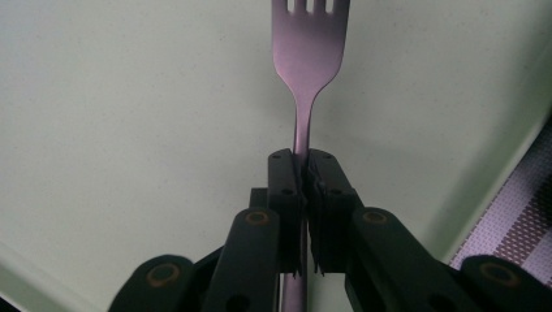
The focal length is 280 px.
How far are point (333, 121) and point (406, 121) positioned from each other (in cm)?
3.0

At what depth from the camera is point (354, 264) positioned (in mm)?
71

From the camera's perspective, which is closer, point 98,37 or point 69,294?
point 98,37

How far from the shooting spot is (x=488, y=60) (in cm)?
11.0

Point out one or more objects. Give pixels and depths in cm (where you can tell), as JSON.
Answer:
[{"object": "fork", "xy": [309, 59]}, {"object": "pale green tray floor", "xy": [130, 130], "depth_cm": 14.9}]

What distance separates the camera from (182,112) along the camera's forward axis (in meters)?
0.142

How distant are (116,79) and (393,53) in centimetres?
13.6

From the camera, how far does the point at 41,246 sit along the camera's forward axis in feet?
0.555

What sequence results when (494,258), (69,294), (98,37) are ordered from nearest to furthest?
(494,258) → (98,37) → (69,294)

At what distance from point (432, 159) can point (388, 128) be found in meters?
0.023

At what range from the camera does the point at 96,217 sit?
6.27 inches

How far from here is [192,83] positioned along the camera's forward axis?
13.9 cm

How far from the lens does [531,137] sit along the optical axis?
0.104m

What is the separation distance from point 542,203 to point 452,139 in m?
0.044

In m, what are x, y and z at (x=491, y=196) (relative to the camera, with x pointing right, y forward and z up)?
(0.091, 0.119, -0.017)

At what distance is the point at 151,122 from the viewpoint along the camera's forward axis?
0.146m

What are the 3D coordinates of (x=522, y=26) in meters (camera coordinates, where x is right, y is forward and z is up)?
(0.093, 0.106, 0.049)

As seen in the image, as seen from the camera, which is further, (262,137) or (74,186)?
(74,186)
